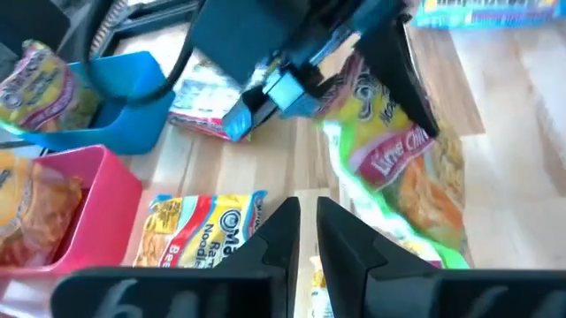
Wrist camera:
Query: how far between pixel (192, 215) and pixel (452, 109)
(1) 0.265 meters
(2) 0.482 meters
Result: 1
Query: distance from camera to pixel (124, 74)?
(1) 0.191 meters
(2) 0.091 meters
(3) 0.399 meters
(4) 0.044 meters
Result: 3
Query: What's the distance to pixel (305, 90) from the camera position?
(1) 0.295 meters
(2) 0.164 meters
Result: 2
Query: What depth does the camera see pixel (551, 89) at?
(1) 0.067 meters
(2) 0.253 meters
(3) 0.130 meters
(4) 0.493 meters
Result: 2
